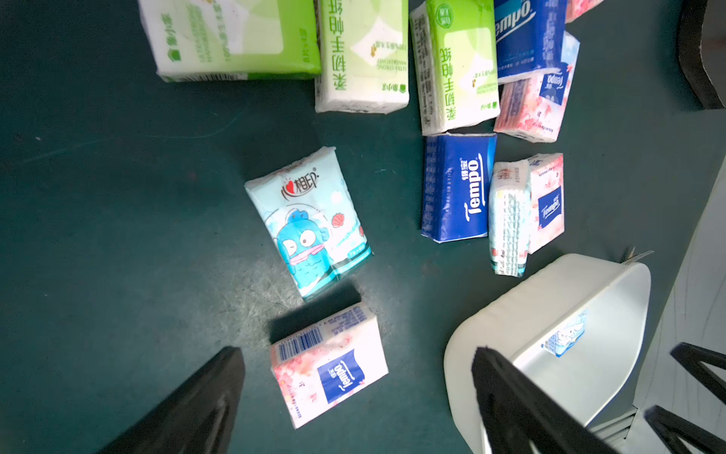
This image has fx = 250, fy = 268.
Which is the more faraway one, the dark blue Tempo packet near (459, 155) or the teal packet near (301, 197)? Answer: dark blue Tempo packet
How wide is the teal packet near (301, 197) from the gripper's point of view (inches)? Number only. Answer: 1.9
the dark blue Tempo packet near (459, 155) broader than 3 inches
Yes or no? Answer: No.
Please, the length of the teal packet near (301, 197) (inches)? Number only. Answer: 2.7
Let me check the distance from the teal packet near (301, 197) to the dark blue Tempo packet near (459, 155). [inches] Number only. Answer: 4.4
